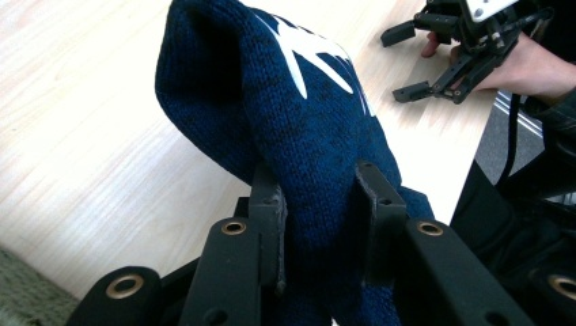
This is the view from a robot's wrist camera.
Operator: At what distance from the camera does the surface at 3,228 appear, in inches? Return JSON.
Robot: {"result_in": 9.5}
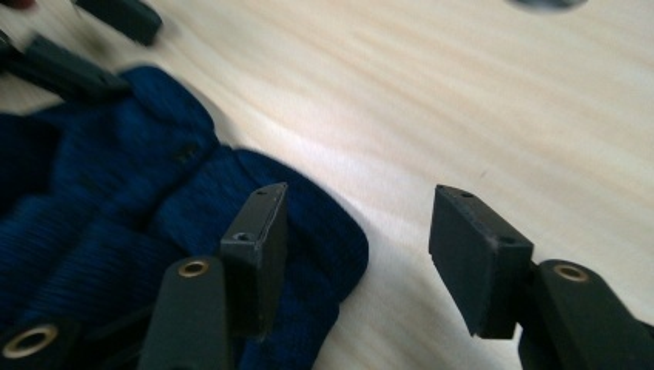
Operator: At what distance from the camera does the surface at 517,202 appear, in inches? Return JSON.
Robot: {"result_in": 5.4}
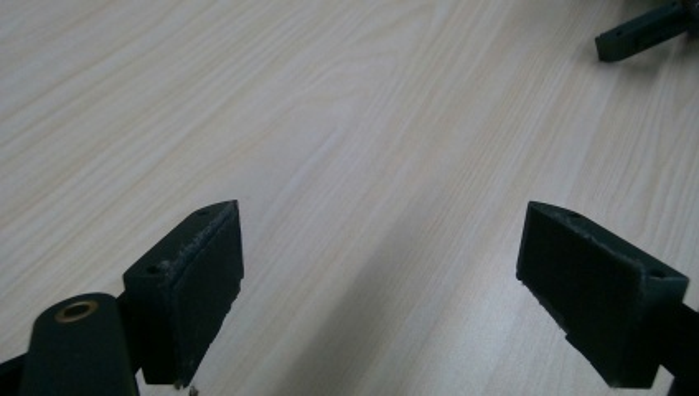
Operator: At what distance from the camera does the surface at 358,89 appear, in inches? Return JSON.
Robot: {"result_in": 8.3}
